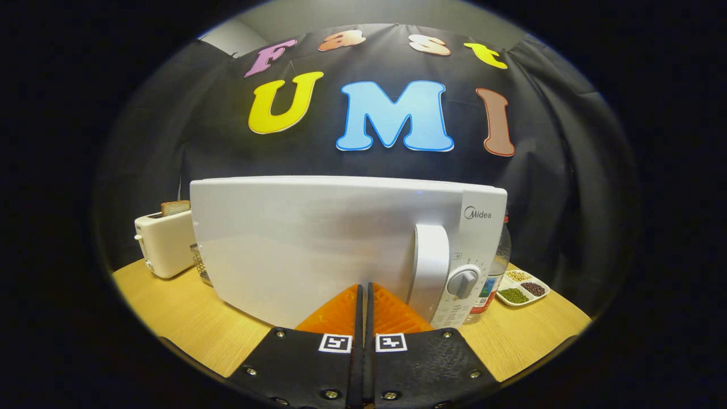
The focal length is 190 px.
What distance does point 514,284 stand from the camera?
28.4 centimetres

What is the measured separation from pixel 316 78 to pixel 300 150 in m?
0.342

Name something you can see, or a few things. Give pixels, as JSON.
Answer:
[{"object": "black cloth wall", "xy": [568, 187]}, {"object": "wooden table", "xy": [187, 324]}]

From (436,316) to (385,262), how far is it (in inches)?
4.79

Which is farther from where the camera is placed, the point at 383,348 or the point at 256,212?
the point at 256,212

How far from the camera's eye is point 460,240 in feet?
0.498

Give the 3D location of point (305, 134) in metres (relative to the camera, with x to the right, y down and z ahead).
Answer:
(-0.199, -0.278, 0.518)

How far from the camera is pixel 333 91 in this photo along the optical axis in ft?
1.614

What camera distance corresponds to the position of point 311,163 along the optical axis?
53.0 centimetres

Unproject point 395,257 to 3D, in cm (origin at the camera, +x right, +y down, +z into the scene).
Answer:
(2.0, 4.0, 13.7)

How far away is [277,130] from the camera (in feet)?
1.719

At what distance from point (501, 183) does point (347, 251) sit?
22.36 inches

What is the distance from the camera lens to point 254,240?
152 mm

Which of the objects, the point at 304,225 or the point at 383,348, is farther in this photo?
the point at 304,225

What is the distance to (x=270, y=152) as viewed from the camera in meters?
0.537

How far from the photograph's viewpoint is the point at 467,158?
1.541 feet

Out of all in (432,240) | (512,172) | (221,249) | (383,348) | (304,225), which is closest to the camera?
(383,348)

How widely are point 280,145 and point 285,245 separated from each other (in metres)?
0.527
